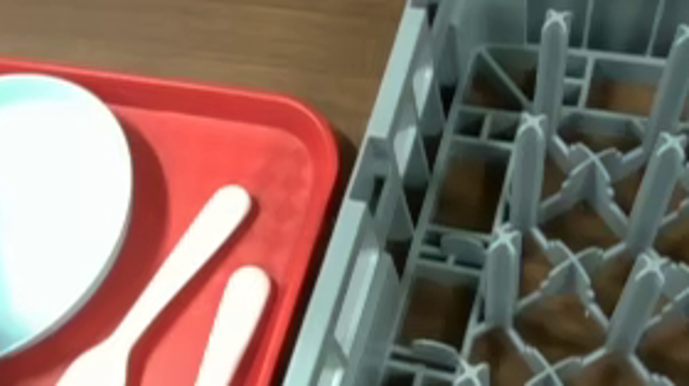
Prompt: How far is the spot at (345, 379) away from the spot at (439, 65), in millimetres? Digits only.
Response: 155

Prompt: What's the z-distance of the spot at (79, 3) from the camera, in millimetres? Digits only.
Response: 527

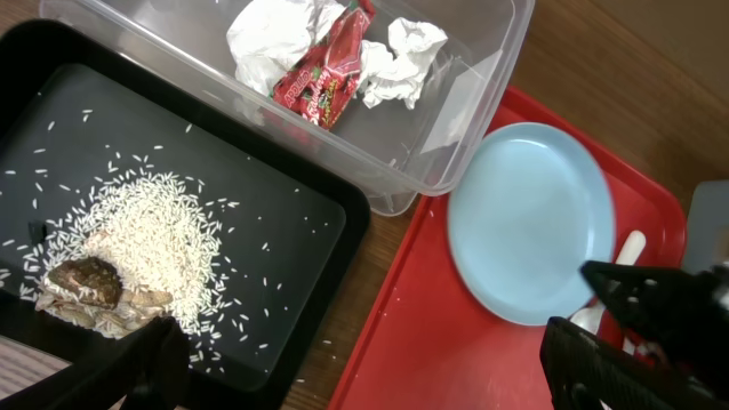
Prompt: How far is the spot at (215, 130) away from the spot at (162, 190), in millimetres? Digits only.
Response: 60

Prompt: What's the z-distance of the spot at (282, 117) from the camera, in millimetres? Digits only.
Response: 215

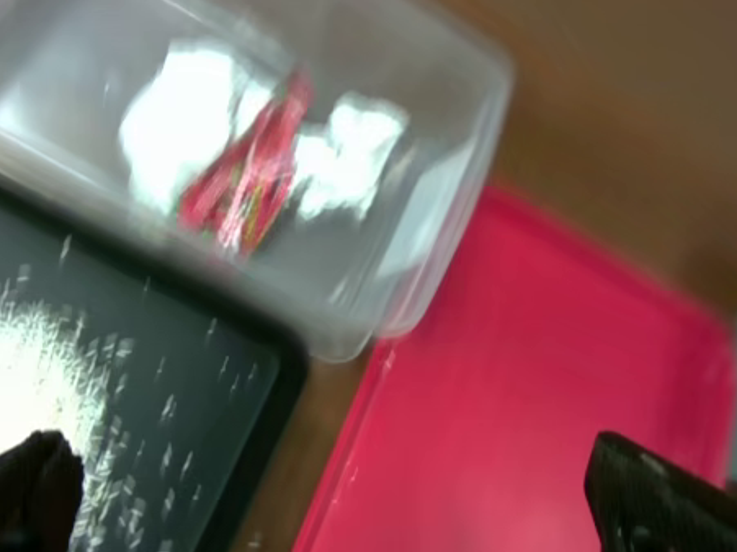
Prompt: How far is the spot at (36, 425) away from the spot at (451, 93), in millimetres? Digits only.
Response: 313

Prompt: What's the z-distance of the spot at (451, 93) from the camera, in millimetres? Digits only.
Response: 342

